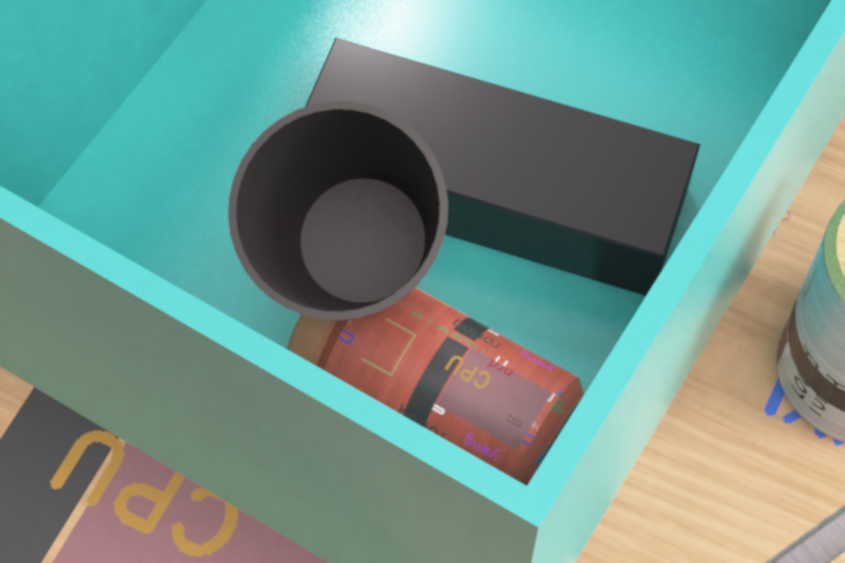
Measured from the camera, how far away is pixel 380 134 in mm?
703

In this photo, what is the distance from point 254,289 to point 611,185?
0.538 feet

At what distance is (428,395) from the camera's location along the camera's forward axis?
74.6 centimetres

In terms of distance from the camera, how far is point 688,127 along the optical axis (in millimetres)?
873

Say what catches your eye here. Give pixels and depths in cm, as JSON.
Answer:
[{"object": "block", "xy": [531, 166], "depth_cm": 81.6}]

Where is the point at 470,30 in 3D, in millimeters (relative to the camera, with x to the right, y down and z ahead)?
(23, -120, 897)

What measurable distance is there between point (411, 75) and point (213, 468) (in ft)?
0.662

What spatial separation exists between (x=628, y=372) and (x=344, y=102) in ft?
0.486

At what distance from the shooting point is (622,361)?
2.077 feet

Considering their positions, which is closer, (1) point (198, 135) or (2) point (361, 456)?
(2) point (361, 456)

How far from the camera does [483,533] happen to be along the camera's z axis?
64.0 cm

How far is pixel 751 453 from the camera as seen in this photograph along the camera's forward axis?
2.630 ft

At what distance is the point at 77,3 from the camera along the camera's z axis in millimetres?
788

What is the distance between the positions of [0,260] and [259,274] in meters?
0.098

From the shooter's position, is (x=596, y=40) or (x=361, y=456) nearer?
(x=361, y=456)

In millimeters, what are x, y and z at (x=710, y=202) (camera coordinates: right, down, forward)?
(102, -28, 662)

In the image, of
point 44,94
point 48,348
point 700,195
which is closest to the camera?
point 48,348

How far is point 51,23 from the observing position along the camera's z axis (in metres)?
0.776
